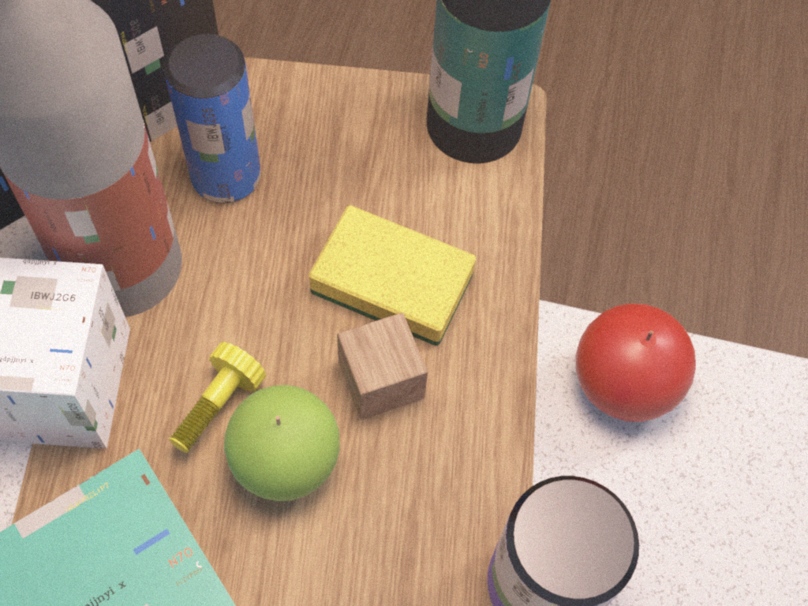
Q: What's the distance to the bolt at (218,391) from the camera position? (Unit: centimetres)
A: about 72.3 centimetres
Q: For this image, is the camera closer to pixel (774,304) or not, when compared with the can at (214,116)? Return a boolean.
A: false
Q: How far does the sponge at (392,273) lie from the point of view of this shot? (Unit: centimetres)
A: about 76.7 centimetres
